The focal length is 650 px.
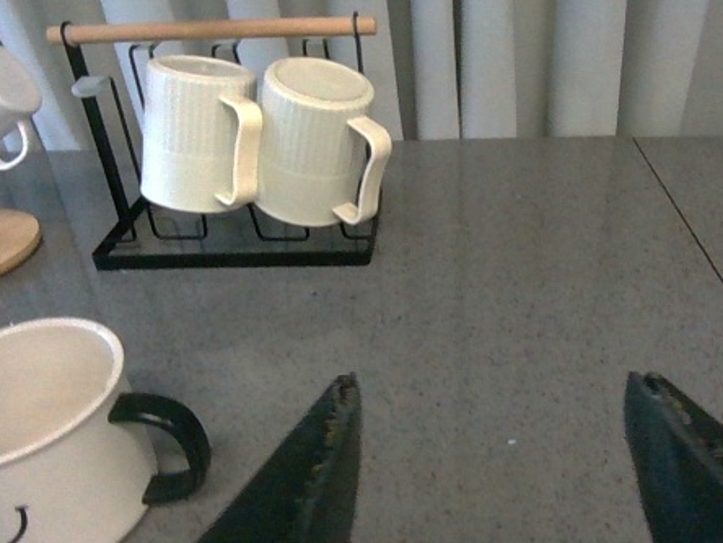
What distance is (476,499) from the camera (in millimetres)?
332

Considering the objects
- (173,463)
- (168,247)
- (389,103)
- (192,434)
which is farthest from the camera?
(389,103)

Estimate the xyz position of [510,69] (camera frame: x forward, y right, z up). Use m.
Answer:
(0.681, 0.161, 0.219)

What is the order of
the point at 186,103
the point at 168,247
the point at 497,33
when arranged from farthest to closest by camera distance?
the point at 497,33 > the point at 168,247 > the point at 186,103

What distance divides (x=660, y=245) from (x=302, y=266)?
29.4 centimetres

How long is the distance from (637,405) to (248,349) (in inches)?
14.81

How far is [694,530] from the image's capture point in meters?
0.077

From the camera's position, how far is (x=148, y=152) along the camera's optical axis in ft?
1.574

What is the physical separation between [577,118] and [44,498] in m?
0.623

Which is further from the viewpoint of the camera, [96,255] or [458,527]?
[96,255]

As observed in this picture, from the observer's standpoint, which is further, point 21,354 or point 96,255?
point 96,255

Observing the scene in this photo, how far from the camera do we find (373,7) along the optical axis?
2.151 ft

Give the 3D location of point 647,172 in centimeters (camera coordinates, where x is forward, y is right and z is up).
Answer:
(62.3, 28.6, 10.0)

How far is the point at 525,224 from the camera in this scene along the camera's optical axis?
558 mm

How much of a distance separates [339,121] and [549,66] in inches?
14.53

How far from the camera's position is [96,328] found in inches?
13.14

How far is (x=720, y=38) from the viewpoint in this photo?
65.9cm

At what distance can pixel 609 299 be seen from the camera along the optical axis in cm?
45.9

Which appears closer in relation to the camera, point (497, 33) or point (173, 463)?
point (173, 463)

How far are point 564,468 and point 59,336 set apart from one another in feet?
0.885

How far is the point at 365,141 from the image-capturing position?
1.517ft

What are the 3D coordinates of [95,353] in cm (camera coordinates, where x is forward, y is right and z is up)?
(33.7, -13.2, -4.0)

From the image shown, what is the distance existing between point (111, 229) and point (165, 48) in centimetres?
17.7
